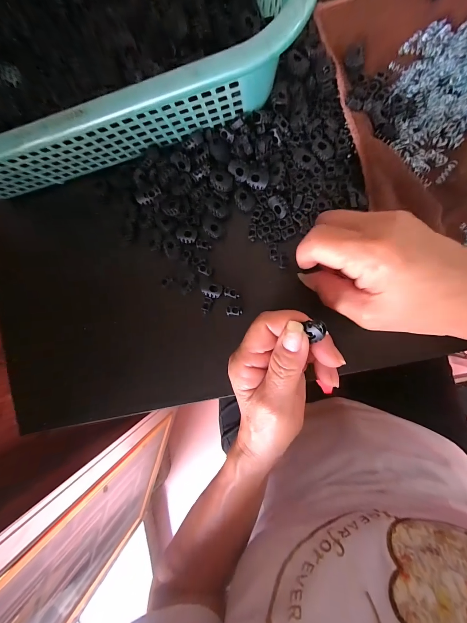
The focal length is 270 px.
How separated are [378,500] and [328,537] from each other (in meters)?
0.091

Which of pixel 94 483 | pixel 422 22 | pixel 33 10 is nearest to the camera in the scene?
pixel 422 22

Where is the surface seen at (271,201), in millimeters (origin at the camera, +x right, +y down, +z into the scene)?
(35, -102, 247)

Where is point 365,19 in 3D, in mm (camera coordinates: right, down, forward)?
(119, -263, 241)

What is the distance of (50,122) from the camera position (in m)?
0.184

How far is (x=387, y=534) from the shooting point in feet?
0.702

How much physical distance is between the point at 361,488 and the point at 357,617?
0.402 feet

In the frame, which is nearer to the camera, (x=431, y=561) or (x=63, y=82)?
(x=431, y=561)

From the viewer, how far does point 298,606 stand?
0.619 feet

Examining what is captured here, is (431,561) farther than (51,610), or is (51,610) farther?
(51,610)

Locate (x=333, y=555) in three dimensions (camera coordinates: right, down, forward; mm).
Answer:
(79, 193, 210)

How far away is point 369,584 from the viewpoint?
19.2cm

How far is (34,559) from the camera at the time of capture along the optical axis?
1.316ft

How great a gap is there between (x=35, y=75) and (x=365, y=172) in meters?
0.355

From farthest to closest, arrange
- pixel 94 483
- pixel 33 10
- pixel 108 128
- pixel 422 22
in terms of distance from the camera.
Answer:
pixel 94 483 > pixel 33 10 > pixel 422 22 > pixel 108 128

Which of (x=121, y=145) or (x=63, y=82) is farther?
(x=63, y=82)

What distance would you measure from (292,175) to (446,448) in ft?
1.280

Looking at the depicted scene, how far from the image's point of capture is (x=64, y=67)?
0.935 ft

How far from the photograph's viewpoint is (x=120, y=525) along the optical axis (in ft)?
2.430

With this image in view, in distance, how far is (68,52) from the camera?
0.280 m

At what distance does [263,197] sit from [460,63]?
187 mm

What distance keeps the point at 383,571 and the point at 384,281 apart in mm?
212

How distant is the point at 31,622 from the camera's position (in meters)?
0.468
